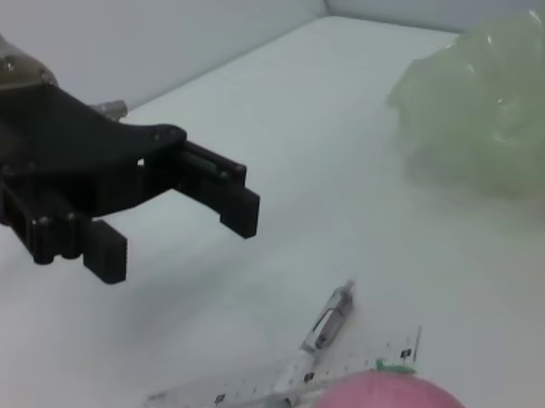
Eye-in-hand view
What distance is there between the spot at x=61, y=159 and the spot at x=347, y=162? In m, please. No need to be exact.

0.30

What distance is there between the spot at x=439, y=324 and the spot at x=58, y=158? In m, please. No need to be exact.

0.20

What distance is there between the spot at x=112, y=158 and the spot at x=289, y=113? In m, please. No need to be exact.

0.40

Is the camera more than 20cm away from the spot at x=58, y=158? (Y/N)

Y.

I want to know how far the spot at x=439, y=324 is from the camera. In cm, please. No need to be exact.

45

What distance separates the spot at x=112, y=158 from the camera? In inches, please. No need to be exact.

16

